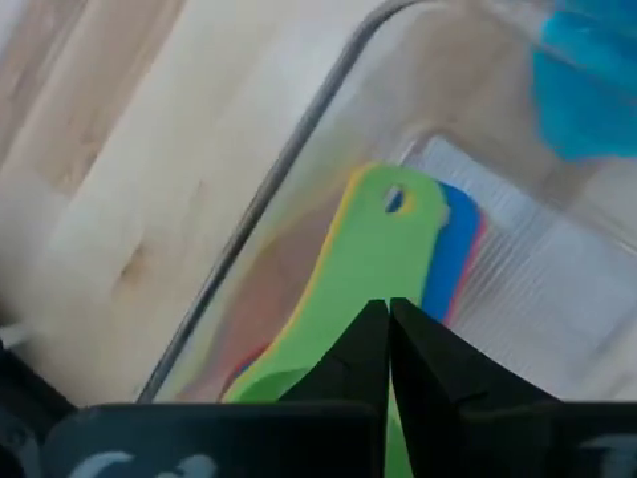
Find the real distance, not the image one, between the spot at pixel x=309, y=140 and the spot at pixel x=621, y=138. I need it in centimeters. 12.5
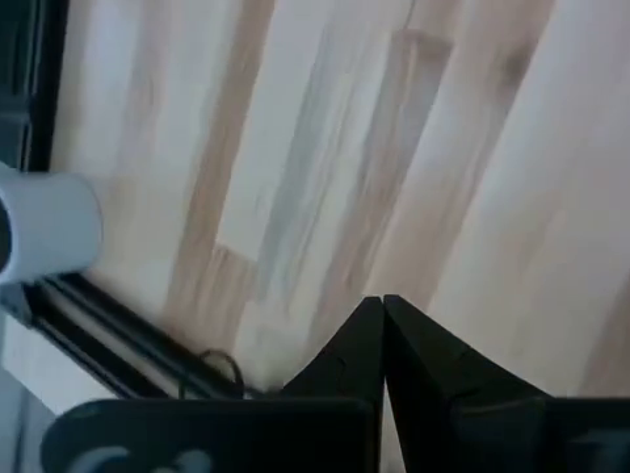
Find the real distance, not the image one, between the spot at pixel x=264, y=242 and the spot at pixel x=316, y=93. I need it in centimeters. 11.5
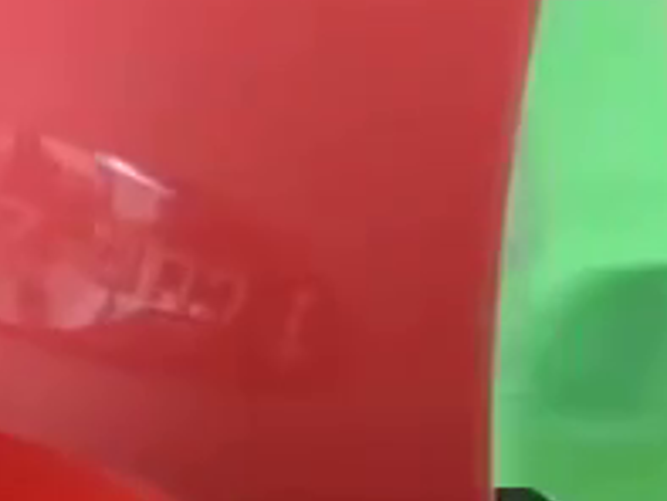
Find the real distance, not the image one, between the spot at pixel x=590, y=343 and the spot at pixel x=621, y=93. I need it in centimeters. 5.6
